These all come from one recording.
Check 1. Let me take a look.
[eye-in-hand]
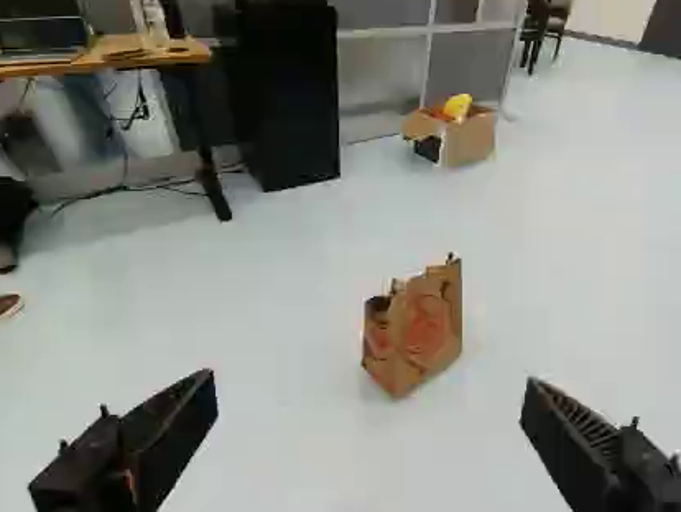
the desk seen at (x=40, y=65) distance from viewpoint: 4 ft
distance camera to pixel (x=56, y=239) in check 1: 6 ft
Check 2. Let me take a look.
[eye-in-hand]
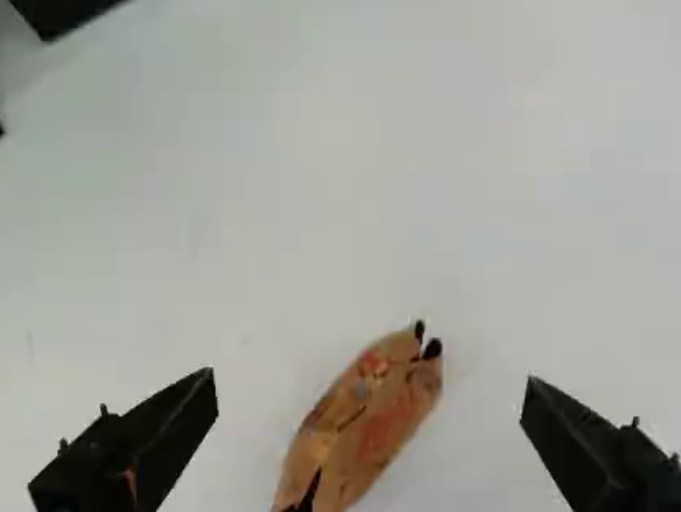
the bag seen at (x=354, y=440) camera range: 2 ft
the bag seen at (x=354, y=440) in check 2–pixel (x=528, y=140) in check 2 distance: 3 ft
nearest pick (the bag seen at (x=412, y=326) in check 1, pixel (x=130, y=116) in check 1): the bag seen at (x=412, y=326) in check 1
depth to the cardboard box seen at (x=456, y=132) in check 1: 8 ft
